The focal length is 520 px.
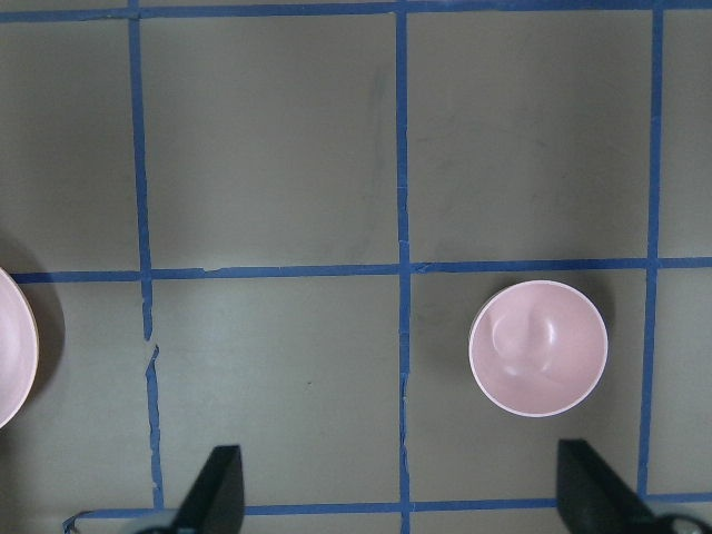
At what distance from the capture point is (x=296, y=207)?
483 millimetres

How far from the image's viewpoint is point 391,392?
0.503 meters

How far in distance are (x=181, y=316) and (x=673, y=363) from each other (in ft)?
1.571

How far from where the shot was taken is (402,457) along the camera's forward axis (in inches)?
20.06

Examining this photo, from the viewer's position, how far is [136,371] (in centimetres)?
49.7

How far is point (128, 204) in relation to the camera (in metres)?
0.480

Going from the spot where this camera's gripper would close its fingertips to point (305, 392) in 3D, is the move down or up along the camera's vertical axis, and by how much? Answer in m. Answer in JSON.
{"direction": "down", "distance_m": 0.062}

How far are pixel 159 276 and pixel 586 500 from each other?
438 mm

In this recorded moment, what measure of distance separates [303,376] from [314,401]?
2.7cm

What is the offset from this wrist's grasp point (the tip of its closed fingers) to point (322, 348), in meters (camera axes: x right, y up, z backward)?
(-0.046, -0.019, -0.337)

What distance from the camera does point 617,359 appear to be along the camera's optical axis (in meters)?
0.503

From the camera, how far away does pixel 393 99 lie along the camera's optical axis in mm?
474

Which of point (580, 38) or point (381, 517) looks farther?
point (381, 517)

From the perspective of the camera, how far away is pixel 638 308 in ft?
1.633

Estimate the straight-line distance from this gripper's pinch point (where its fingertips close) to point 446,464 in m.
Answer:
0.384

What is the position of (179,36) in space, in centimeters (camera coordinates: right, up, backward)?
(-16.1, 21.0, -46.6)

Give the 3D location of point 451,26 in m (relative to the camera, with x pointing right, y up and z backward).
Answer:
(0.085, 0.220, -0.468)

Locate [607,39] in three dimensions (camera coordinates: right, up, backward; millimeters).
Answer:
(229, 210, -470)

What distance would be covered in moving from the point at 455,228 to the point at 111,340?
0.344 m

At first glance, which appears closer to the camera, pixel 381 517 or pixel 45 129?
pixel 45 129

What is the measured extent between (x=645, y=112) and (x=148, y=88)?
458 millimetres

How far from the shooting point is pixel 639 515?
0.111 meters

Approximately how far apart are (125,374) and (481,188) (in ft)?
1.256

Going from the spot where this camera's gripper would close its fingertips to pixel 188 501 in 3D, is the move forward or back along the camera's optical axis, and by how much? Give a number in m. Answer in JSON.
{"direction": "back", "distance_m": 0.045}
